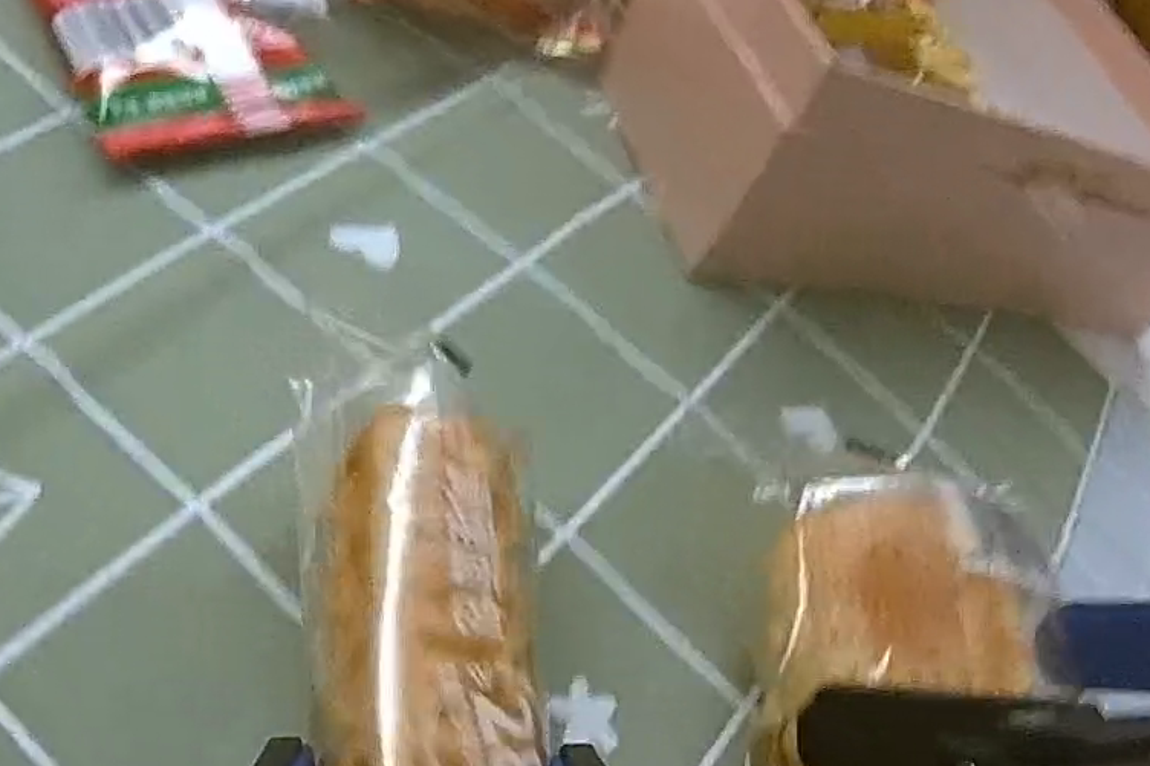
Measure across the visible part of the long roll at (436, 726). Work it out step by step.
Actual size ≈ 2.8 cm
Edges: (317, 731), (543, 722)
Apparent size = √((543 − 317)² + (731 − 722)²) = 226 px
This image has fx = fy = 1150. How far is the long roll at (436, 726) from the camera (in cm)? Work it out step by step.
Depth = focal length × actual size ÷ apparent size = 1150 × 2.8 ÷ 226 = 14.2 cm
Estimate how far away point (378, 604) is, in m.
0.145
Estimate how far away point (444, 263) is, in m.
0.247
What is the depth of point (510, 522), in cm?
15.8
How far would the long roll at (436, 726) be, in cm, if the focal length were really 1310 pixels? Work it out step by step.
Depth = focal length × actual size ÷ apparent size = 1310 × 2.8 ÷ 226 = 16.2 cm
